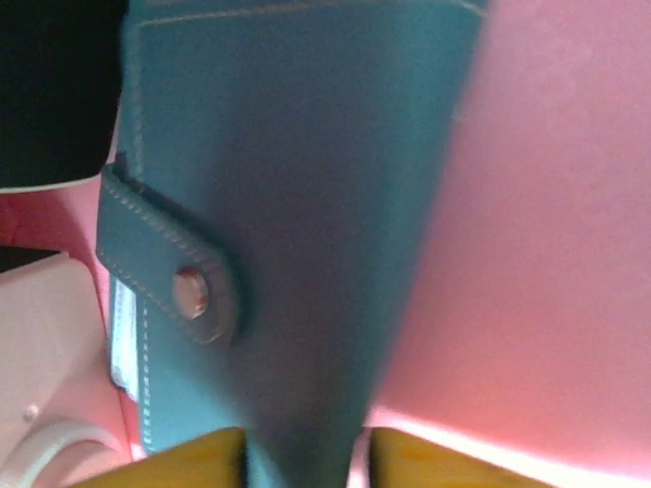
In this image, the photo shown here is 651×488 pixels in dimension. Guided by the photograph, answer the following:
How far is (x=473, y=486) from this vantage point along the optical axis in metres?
0.07

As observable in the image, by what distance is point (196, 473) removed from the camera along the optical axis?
0.230ft

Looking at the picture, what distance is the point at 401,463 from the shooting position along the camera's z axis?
0.07 metres

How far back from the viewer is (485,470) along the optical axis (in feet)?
0.23

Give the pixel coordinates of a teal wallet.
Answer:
(305, 209)

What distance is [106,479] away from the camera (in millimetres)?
68

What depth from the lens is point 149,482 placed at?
6.8 cm
